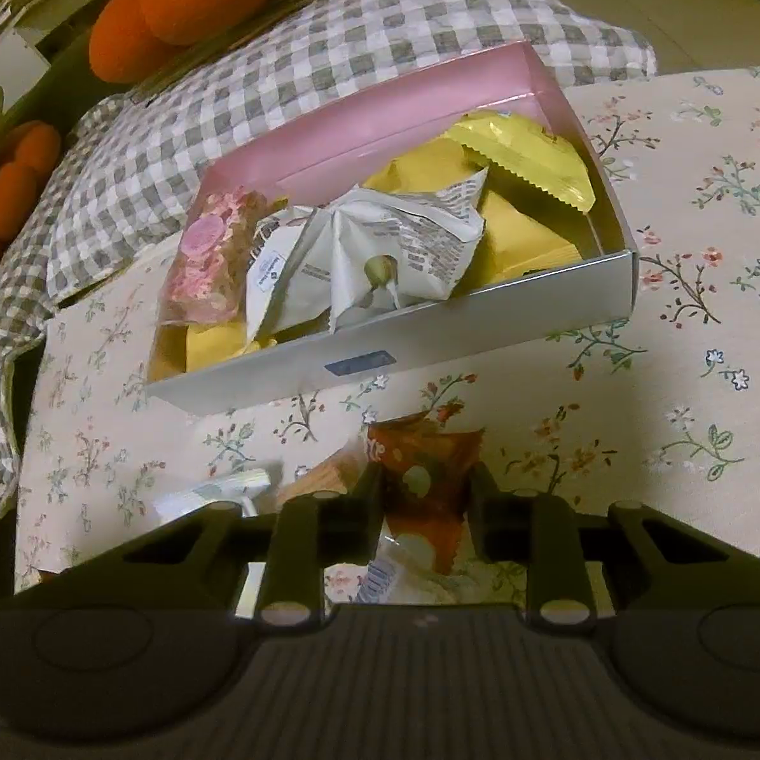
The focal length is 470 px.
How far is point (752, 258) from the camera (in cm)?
18.6
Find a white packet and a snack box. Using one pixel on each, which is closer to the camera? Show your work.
White packet: pixel (373, 253), depth ~ 17.6 cm
Snack box: pixel (327, 149), depth ~ 31.9 cm
Comparison: 17.6 < 31.9
Answer: white packet
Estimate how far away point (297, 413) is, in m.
0.241
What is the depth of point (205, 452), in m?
0.252
